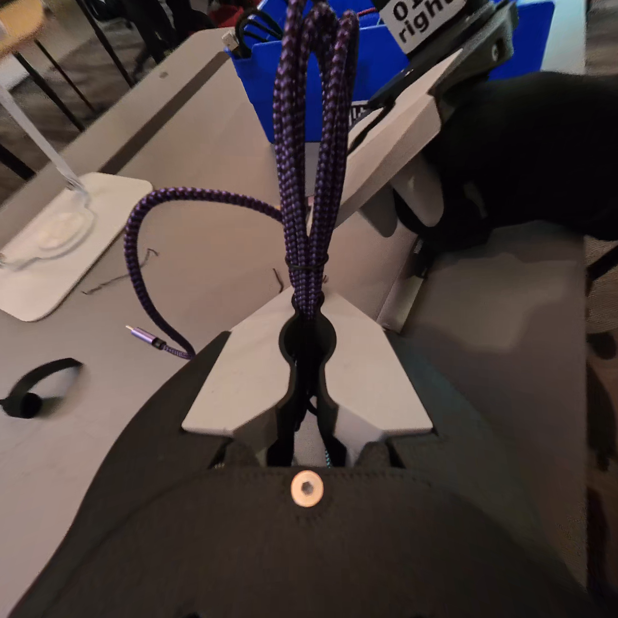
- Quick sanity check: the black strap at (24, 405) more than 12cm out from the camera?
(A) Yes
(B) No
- A
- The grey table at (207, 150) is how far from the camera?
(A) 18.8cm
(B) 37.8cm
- B
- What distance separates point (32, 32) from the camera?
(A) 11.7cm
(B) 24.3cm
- B
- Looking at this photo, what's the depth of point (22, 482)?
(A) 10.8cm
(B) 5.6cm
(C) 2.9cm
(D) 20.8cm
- D
